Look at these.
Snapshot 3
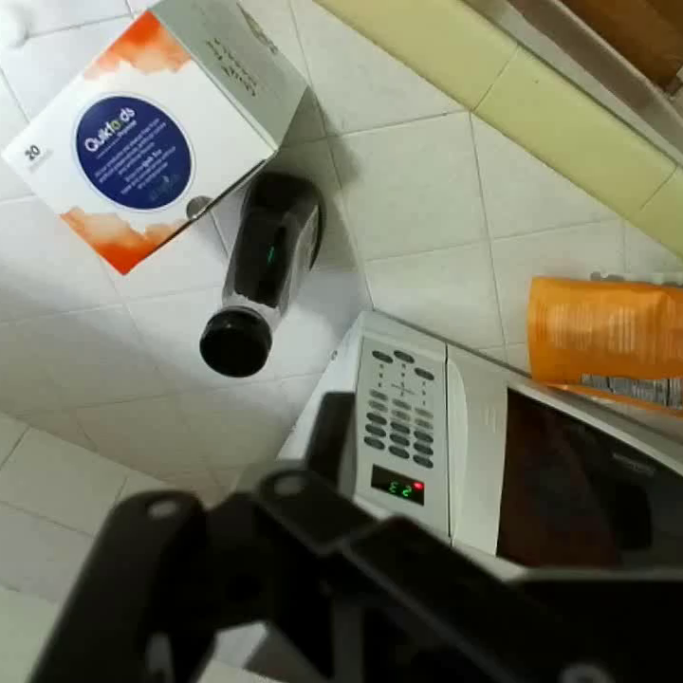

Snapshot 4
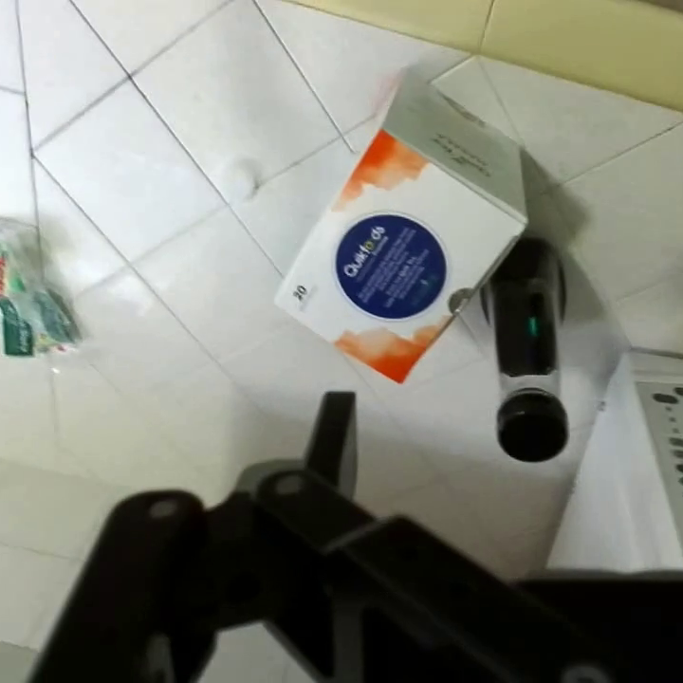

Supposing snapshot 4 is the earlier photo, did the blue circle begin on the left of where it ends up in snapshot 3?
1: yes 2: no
2
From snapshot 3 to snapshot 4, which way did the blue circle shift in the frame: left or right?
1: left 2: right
2
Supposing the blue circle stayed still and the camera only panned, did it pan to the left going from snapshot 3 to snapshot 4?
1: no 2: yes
2
